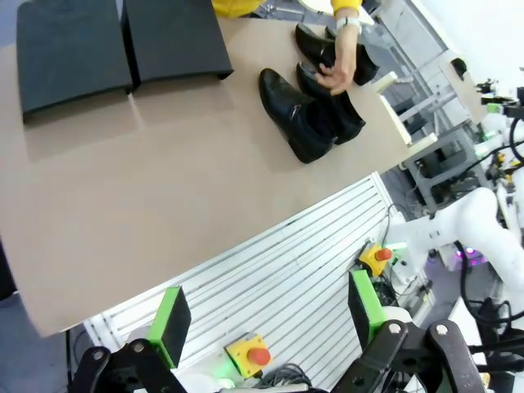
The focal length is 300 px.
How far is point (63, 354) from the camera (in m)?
0.990
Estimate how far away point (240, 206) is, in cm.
58.6
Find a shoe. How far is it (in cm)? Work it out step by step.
Position in the image: (295, 112)
Opposite edges: (276, 124), (313, 99)
Span in pixels = sqrt((313 - 276)^2 + (124 - 99)^2) = 45 px
Actual span: about 10.8 cm
Distance = focal length * actual span / span in pixels = 300 * 10.8 / 45 = 72.0 cm
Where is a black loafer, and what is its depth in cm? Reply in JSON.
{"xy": [317, 48], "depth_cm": 84.1}
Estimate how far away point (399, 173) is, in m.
2.587
